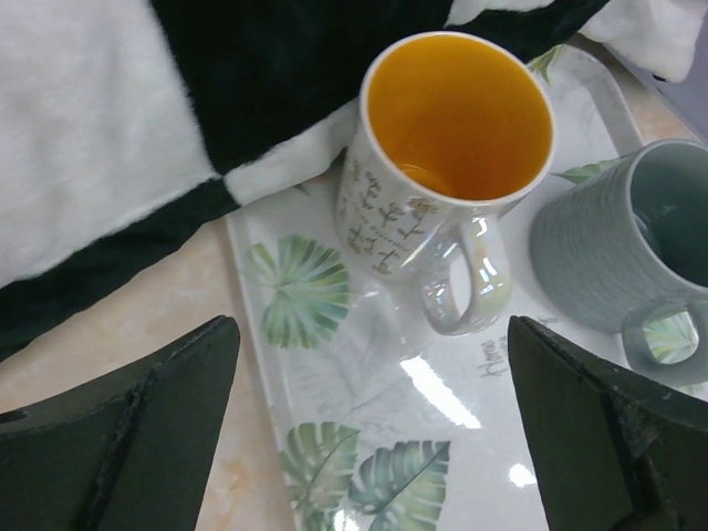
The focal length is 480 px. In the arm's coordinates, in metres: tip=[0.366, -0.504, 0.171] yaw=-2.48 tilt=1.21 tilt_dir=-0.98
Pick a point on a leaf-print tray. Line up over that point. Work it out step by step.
Leaf-print tray: at (414, 410)
Going straight down, the gripper lands at: (327, 377)
Offset right in the image ≈ 0.051 m
Offset up in the image ≈ -0.019 m
Image right, in the arm's axes = (cos(yaw), sin(yaw)) = (cos(-2.48), sin(-2.48)) = (-0.789, -0.614)
Image up, in the arm's axes = (-sin(yaw), cos(yaw)) = (0.614, -0.789)
Move = offset right × image right + offset up × image up = 0.051 × (-0.789, -0.614) + (-0.019) × (0.614, -0.789) = (-0.052, -0.016) m
New position = tip + move = (0.366, -0.504) + (-0.052, -0.016) = (0.314, -0.520) m
Length of the move = √((-0.052)² + (-0.016)²) = 0.054 m
Already lined up (within 0.02 m)? 0.054 ≥ 0.02, so no
